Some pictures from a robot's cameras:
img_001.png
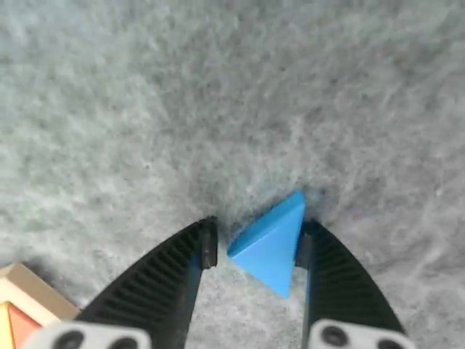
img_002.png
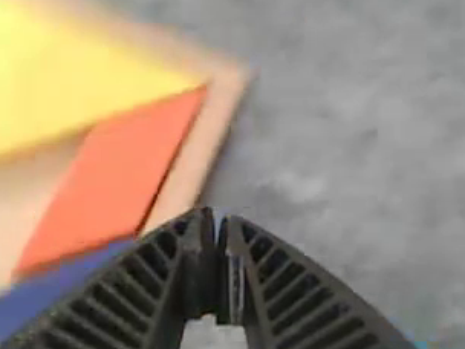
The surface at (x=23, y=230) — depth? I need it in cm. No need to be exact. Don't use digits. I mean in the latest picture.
twenty centimetres
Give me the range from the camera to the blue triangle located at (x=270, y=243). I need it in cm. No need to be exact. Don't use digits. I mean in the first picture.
eleven centimetres
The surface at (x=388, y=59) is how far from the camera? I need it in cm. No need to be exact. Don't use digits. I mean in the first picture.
eight centimetres
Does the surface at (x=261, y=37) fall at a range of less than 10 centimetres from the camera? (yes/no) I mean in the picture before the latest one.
yes
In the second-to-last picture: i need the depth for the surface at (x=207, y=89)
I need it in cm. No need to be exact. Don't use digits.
nine centimetres
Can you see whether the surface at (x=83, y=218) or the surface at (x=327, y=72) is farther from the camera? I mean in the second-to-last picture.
the surface at (x=83, y=218)
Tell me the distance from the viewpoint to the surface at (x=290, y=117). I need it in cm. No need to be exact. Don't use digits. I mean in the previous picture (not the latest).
nine centimetres
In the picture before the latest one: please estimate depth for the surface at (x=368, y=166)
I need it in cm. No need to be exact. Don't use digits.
ten centimetres
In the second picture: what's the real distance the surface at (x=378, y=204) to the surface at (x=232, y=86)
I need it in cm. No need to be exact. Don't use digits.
six centimetres
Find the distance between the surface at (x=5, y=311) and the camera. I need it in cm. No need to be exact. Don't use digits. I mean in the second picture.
nineteen centimetres
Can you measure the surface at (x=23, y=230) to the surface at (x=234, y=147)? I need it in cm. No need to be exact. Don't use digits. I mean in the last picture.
seven centimetres
